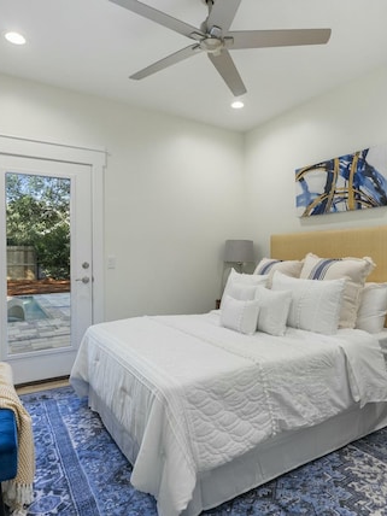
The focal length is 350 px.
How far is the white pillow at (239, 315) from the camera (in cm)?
252.5
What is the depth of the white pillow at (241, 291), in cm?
277.4
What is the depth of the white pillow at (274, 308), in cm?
252.9
